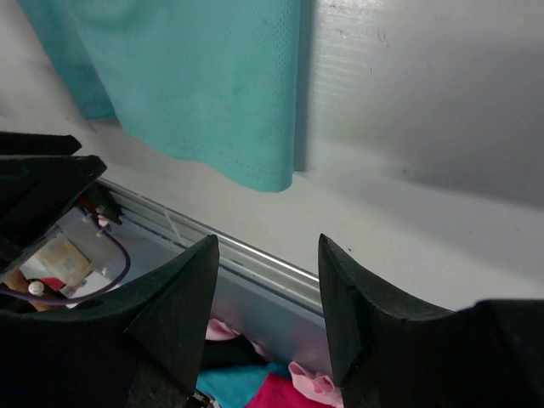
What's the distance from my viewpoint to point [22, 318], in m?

0.041 meters

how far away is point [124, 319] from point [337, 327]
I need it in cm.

5.9 centimeters

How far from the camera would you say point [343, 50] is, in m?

0.129 meters

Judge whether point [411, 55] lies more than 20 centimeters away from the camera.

no

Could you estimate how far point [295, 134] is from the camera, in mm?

174 millimeters

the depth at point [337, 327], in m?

0.096 meters

